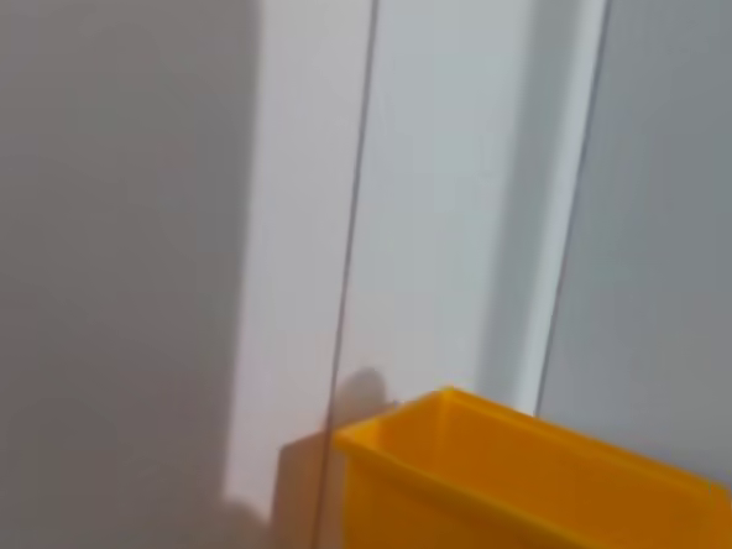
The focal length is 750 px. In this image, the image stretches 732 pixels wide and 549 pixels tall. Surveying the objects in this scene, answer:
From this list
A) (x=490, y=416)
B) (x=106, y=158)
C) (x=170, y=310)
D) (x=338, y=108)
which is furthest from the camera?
(x=490, y=416)

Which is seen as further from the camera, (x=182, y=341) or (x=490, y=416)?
(x=490, y=416)

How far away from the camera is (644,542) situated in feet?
1.523

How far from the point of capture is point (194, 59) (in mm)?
340

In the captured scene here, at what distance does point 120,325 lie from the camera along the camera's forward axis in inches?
13.22

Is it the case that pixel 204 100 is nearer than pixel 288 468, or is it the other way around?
pixel 204 100

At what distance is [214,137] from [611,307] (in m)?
0.548

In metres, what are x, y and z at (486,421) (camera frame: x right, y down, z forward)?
(0.082, 0.100, 0.519)

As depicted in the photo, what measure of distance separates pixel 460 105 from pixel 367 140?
121 mm

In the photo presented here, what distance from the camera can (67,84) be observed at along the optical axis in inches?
11.46

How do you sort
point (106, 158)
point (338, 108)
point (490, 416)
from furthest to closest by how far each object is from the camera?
point (490, 416)
point (338, 108)
point (106, 158)

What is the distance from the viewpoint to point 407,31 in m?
0.475

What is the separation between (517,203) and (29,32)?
48.4 centimetres

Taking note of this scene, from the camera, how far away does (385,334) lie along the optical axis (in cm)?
53.6

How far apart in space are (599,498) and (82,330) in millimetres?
331

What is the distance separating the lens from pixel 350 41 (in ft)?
1.410

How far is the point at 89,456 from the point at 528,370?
556 millimetres

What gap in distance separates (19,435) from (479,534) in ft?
0.741

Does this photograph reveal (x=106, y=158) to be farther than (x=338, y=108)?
No

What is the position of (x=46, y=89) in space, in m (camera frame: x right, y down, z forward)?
(-0.121, -0.070, 0.284)

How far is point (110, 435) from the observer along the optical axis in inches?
13.57

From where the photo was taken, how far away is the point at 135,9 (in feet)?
1.016

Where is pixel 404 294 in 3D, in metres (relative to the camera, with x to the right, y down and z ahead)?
(0.028, 0.015, 0.548)
